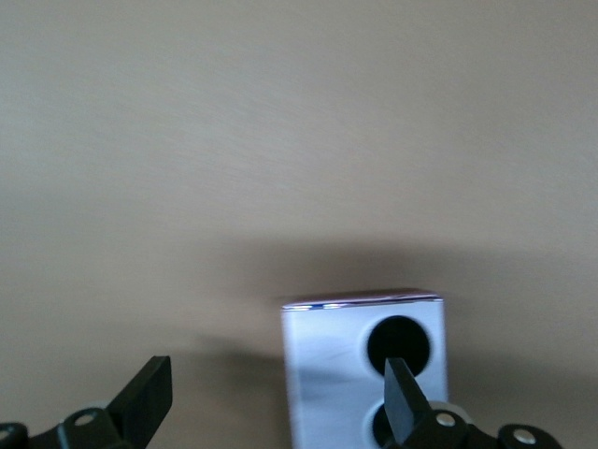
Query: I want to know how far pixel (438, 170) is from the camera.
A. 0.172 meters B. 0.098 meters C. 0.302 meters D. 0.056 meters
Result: A. 0.172 meters
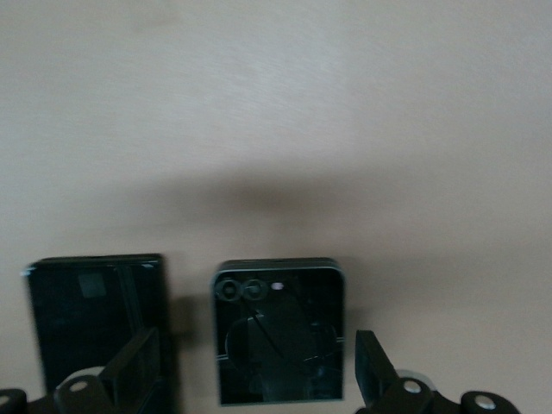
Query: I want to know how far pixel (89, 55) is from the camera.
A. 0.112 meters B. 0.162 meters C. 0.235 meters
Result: B. 0.162 meters
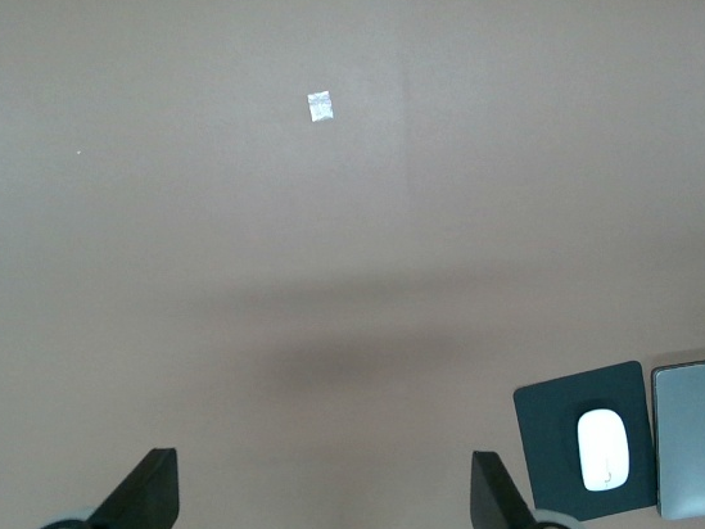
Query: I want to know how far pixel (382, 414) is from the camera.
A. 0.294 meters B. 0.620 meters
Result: B. 0.620 meters
